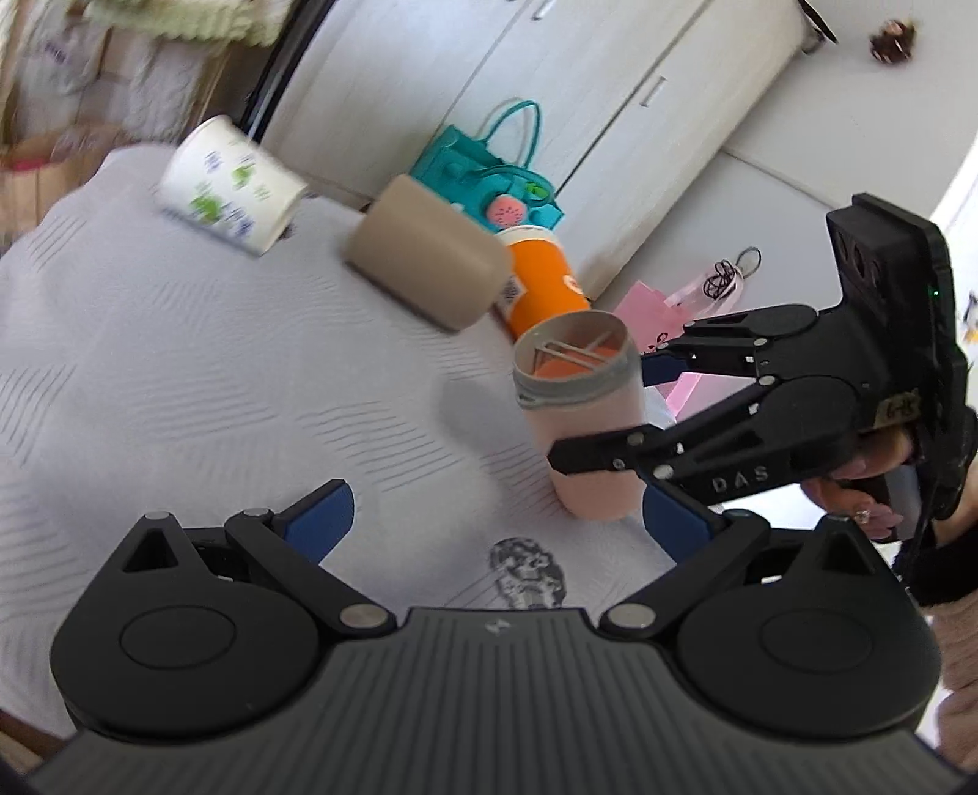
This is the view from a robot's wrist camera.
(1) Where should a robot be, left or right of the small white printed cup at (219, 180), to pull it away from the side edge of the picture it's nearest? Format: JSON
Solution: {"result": "right"}
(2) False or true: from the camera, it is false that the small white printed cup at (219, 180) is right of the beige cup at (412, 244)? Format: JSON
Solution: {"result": "true"}
